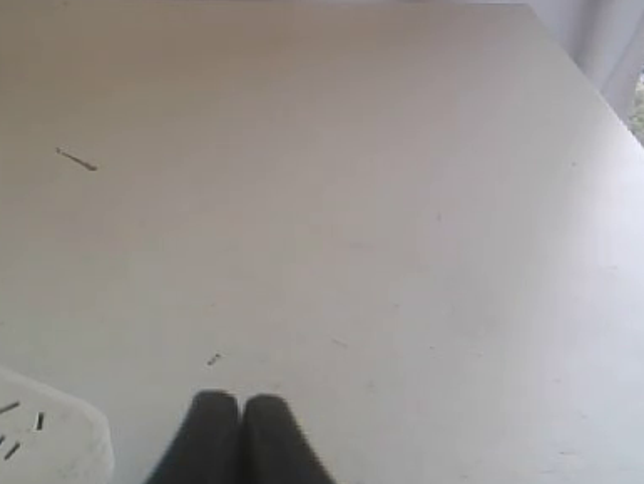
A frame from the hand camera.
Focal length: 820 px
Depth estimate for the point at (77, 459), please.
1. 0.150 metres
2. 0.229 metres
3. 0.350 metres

2

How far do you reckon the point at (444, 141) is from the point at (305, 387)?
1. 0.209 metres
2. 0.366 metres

1

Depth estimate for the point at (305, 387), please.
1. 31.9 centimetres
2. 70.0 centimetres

1

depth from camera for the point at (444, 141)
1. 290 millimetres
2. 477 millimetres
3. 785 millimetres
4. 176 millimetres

2

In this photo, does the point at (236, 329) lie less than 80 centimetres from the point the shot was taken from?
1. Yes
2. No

1

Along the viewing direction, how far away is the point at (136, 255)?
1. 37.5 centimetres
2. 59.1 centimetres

1

